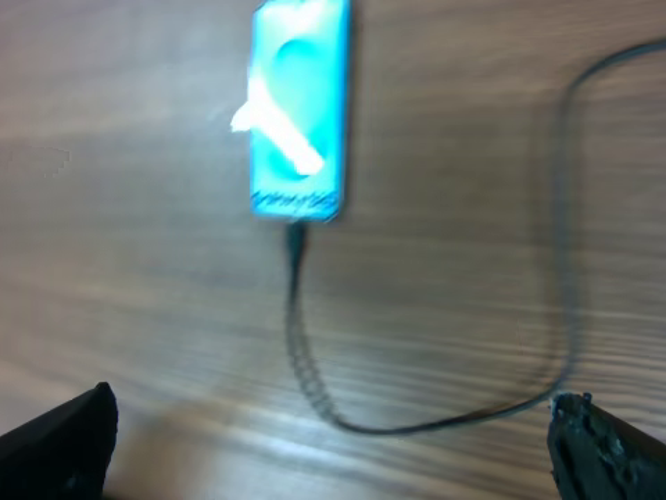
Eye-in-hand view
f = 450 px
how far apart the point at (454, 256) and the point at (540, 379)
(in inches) The actual distance between the point at (454, 256) and the point at (540, 379) is close to 3.6 in.
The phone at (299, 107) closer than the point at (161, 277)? Yes
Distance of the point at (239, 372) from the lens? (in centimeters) From the viewpoint of this photo, the point at (239, 372) is 36.2 cm away.
